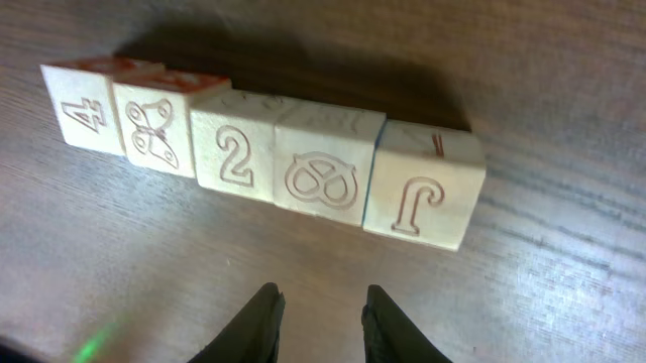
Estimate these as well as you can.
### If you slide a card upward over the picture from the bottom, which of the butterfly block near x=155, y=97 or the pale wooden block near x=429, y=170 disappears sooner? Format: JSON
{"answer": "the pale wooden block"}

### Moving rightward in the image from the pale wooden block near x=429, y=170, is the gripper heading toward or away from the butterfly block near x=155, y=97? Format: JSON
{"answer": "away from"}

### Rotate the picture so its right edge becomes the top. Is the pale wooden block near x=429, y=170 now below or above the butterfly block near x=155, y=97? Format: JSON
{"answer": "above"}

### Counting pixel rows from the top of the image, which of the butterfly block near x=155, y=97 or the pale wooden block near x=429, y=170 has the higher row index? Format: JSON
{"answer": "the pale wooden block"}

